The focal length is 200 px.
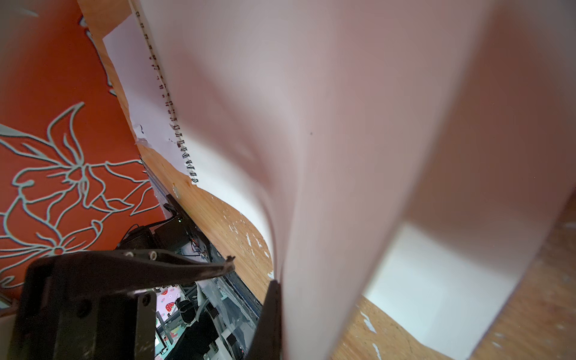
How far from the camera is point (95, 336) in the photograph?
0.115m

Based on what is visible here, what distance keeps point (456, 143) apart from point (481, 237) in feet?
0.117

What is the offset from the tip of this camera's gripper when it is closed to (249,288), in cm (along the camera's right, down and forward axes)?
(-5.4, 11.9, 23.2)

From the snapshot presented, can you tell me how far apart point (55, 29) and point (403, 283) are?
2.342ft

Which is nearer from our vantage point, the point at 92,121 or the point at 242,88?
the point at 242,88

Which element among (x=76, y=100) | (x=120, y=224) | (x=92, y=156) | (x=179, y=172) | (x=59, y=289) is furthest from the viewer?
(x=120, y=224)

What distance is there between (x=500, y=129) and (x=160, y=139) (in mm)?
399

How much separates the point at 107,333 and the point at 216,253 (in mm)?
291

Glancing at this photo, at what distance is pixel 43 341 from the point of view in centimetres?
9.4

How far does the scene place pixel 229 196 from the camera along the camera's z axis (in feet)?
0.765

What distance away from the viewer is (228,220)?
27.1 centimetres

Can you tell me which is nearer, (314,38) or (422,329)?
(314,38)

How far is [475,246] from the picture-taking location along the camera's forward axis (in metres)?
0.079

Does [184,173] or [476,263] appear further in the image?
[184,173]

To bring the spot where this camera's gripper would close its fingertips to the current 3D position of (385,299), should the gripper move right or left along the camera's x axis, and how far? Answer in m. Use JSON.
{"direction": "right", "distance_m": 0.063}

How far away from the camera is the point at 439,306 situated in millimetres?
100

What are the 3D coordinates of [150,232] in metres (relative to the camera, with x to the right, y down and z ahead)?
(-0.289, 0.117, 0.442)

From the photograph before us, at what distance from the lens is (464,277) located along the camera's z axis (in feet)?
0.282

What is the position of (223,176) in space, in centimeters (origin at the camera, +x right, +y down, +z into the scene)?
(-6.3, 0.1, 22.0)

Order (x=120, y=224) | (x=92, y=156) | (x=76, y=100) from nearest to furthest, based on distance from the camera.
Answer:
(x=76, y=100) → (x=92, y=156) → (x=120, y=224)

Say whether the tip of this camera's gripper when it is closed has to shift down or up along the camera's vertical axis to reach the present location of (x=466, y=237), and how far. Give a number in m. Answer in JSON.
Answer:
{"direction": "up", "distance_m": 0.028}

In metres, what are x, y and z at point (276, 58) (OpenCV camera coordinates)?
(-0.003, -0.054, 0.100)

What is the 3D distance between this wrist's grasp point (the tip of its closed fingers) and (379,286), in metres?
0.066

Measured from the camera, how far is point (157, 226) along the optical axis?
481mm

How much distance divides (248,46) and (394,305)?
0.531ft

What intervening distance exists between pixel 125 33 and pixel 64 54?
0.330 meters

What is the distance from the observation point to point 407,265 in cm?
10.3
